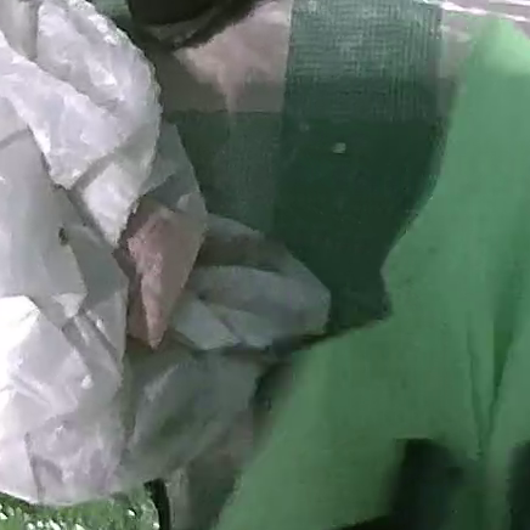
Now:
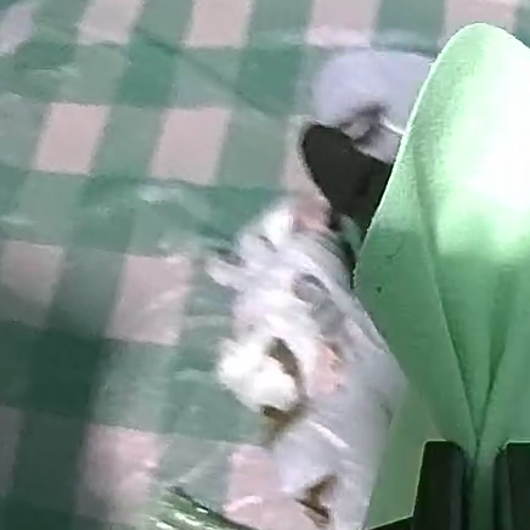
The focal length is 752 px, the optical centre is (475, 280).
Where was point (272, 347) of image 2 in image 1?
out of view
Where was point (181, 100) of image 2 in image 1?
out of view
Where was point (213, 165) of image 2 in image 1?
out of view
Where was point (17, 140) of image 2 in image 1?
out of view
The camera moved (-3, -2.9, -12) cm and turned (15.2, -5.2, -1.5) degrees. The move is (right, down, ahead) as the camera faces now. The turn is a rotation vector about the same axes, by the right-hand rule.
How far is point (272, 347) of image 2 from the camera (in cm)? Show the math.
Same point in image 1: out of view, so can't triangulate
Estimated depth ≈ 22.7 cm
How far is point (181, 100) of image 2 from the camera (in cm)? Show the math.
Same point in image 1: out of view, so can't triangulate
Estimated depth ≈ 30.5 cm
